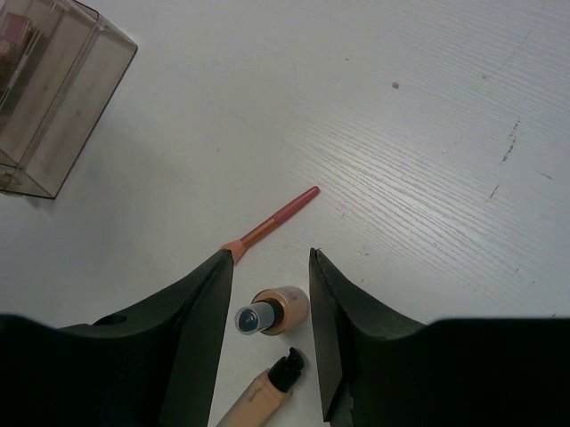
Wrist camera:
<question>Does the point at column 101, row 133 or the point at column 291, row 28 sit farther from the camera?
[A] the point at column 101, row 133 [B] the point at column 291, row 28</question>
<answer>A</answer>
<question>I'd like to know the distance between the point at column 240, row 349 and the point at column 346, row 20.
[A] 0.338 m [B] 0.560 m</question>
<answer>A</answer>
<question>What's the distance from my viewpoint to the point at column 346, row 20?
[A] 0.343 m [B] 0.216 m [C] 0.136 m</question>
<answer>A</answer>
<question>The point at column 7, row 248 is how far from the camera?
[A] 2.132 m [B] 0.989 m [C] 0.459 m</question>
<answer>C</answer>
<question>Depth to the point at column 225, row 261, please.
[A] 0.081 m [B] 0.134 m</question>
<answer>B</answer>
